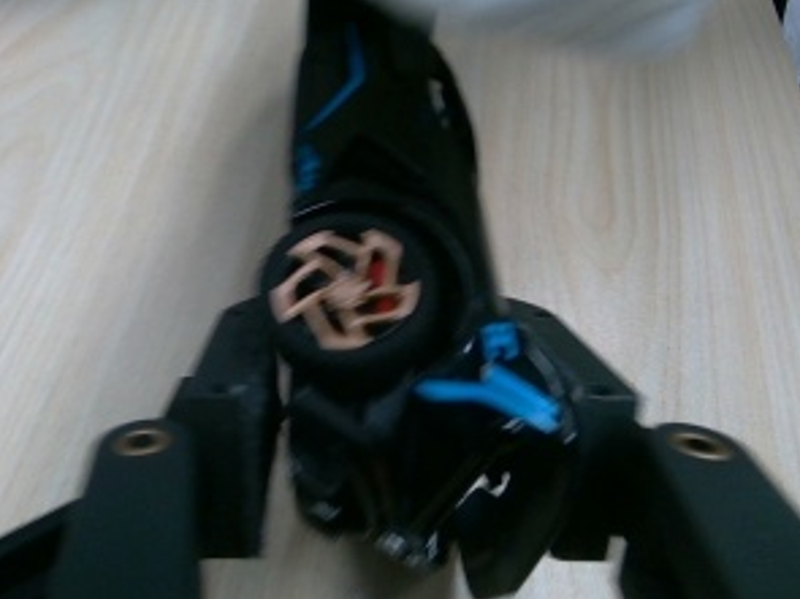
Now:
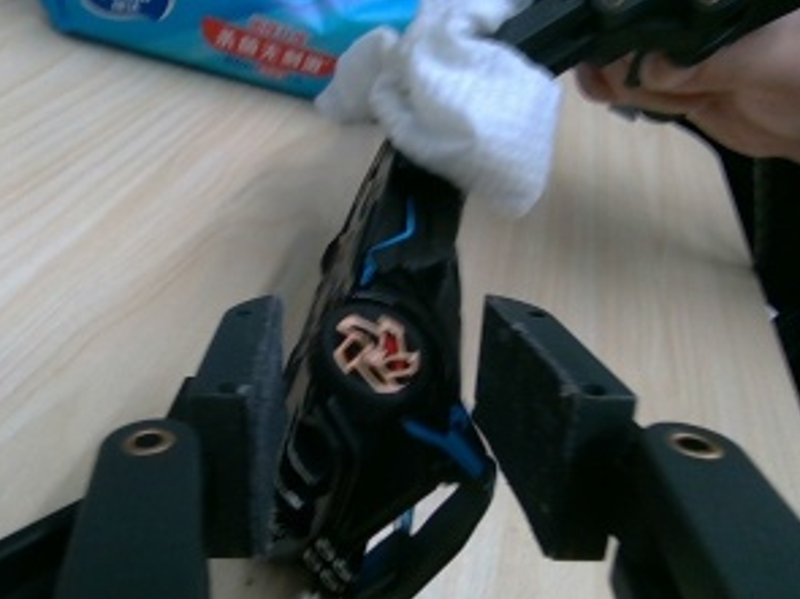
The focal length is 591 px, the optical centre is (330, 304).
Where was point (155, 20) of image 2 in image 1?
out of view
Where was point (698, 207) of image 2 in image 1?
out of view
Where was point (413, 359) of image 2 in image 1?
moved
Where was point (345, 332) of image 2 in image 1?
moved
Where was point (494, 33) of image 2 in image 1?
out of view
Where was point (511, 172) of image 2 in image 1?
moved
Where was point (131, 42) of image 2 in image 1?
out of view
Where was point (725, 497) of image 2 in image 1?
on the gripper
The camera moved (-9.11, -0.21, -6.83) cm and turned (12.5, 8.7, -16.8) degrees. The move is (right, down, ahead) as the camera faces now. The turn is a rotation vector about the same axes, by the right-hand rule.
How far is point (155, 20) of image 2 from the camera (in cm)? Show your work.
In image 1: out of view, so can't triangulate
Estimated depth ≈ 24.0 cm
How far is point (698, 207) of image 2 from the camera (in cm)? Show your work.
In image 1: out of view, so can't triangulate
Estimated depth ≈ 36.1 cm
